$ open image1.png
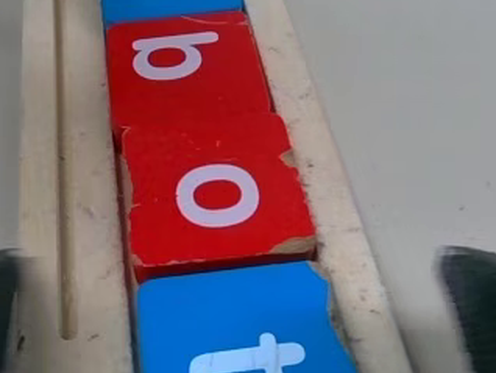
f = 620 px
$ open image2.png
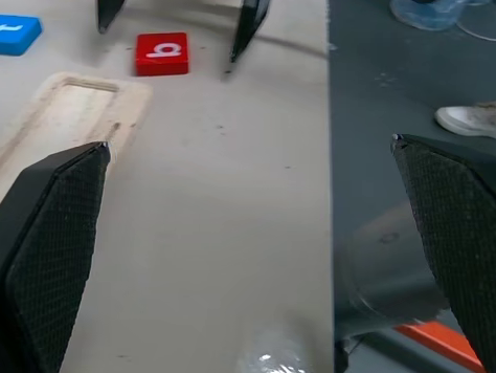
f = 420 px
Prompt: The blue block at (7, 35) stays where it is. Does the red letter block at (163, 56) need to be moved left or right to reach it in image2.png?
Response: Left

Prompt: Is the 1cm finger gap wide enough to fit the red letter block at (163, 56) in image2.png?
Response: No

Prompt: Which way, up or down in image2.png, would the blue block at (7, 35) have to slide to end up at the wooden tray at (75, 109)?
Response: Down

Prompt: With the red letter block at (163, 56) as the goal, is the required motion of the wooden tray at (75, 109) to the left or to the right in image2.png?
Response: Right

